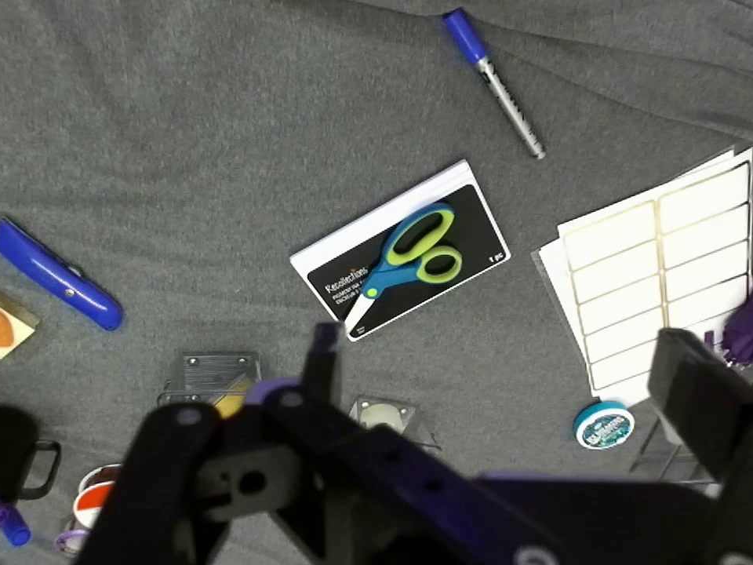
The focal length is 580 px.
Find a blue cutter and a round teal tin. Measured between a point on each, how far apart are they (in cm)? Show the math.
Blue cutter: at (58, 275), depth ≈ 54.7 cm
Round teal tin: at (604, 426), depth ≈ 78.5 cm
Gap across the image ≈ 63.7 cm
Depth gap = 78.5 - 54.7 = 23.8 cm
Distance = sqrt(gap across the image^2 + depth gap^2) = sqrt(63.7^2 + 23.8^2) = 68.0 cm
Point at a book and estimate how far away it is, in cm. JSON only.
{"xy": [481, 229], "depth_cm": 58.1}
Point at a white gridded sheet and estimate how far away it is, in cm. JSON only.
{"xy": [620, 267], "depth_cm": 65.7}
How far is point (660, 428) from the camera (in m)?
0.83
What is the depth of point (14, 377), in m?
0.62
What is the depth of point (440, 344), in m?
0.68
